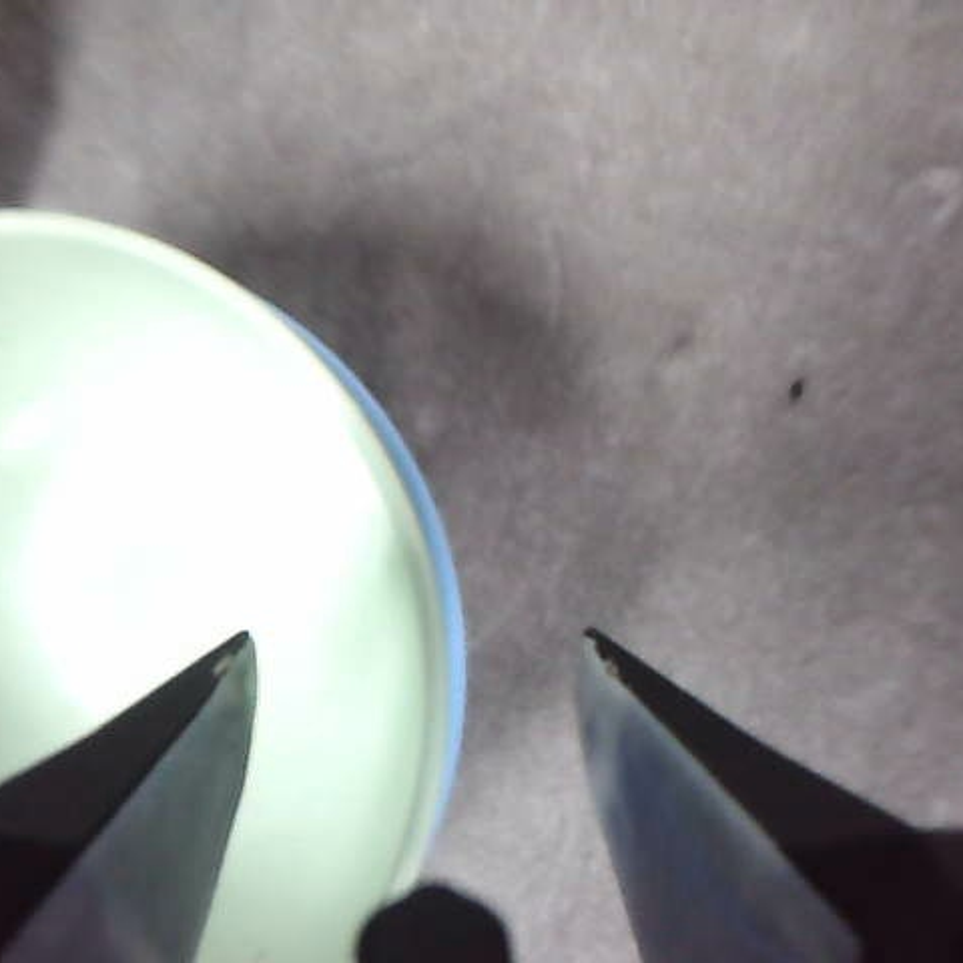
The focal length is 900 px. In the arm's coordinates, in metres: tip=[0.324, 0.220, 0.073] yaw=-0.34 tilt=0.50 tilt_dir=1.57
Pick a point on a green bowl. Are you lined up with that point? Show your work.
Green bowl: pixel (65, 544)
Spot straight below the gripper: (419, 652)
Gap right in the image ~ -0.085 m
Gap up in the image ~ 0.016 m
Image right, in the arm's axes = (cos(yaw), sin(yaw)) = (cos(-0.34), sin(-0.34)) = (0.943, -0.333)
Image up, in the arm's axes = (-sin(yaw), cos(yaw)) = (0.333, 0.943)
Move = gap right * image right + gap up * image up = -0.085 * (0.943, -0.333) + 0.016 * (0.333, 0.943) = (-0.075, 0.043) m
New position = tip + move = (0.324, 0.220) + (-0.075, 0.043) = (0.249, 0.263) m
Distance to move = sqrt((-0.075)**2 + 0.043**2) = 0.086 m
Lined up (within 0.02 m)? 0.086 >= 0.02, so no
